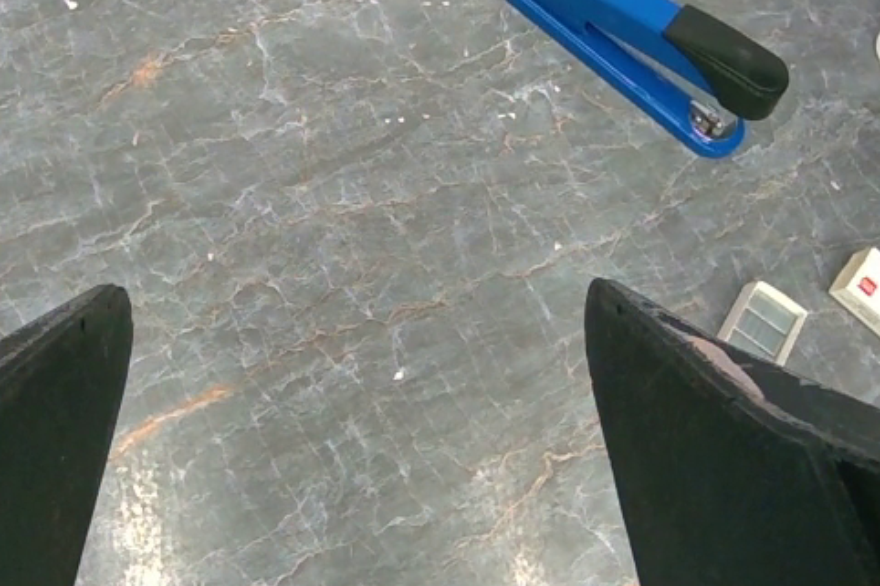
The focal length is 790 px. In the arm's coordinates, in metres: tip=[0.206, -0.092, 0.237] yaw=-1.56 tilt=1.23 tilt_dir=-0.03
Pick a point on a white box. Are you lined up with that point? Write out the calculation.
White box: at (877, 291)
Going straight down, the gripper lands at: (302, 412)
Error right in the picture ≈ 0.290 m
Error up in the picture ≈ 0.059 m
Picture right, in the arm's axes = (cos(yaw), sin(yaw)) = (cos(-1.56), sin(-1.56)) = (0.011, -1.000)
Picture up, in the arm's axes = (-sin(yaw), cos(yaw)) = (1.000, 0.011)
Move = error right × picture right + error up × picture up = 0.290 × (0.011, -1.000) + 0.059 × (1.000, 0.011) = (0.062, -0.289) m
New position = tip + move = (0.206, -0.092) + (0.062, -0.289) = (0.268, -0.381) m
Length of the move = √(0.062² + (-0.289)²) = 0.296 m
Lined up (within 0.02 m)? 0.296 ≥ 0.02, so no
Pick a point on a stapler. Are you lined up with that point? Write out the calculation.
Stapler: at (689, 68)
Going straight down, the gripper lands at: (302, 412)
Error right in the picture ≈ 0.189 m
Error up in the picture ≈ 0.165 m
Picture right, in the arm's axes = (cos(yaw), sin(yaw)) = (cos(-1.56), sin(-1.56)) = (0.011, -1.000)
Picture up, in the arm's axes = (-sin(yaw), cos(yaw)) = (1.000, 0.011)
Move = error right × picture right + error up × picture up = 0.189 × (0.011, -1.000) + 0.165 × (1.000, 0.011) = (0.167, -0.187) m
New position = tip + move = (0.206, -0.092) + (0.167, -0.187) = (0.373, -0.279) m
Length of the move = √(0.167² + (-0.187)²) = 0.251 m
Lined up (within 0.02 m)? 0.251 ≥ 0.02, so no
